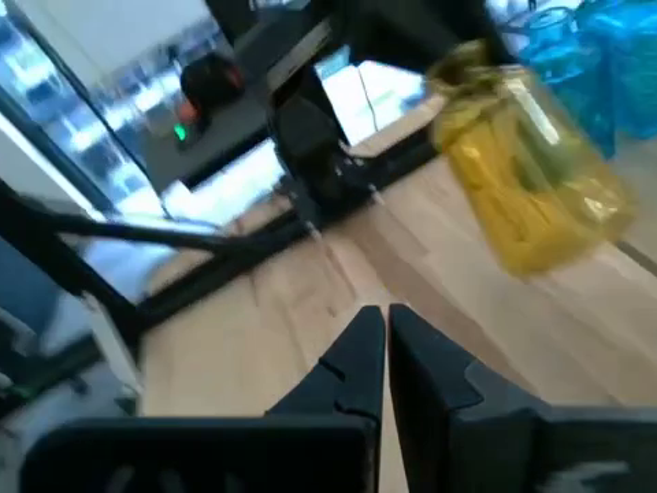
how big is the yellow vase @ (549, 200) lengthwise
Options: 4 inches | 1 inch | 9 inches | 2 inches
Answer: 4 inches
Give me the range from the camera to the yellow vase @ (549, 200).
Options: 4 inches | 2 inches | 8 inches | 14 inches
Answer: 8 inches
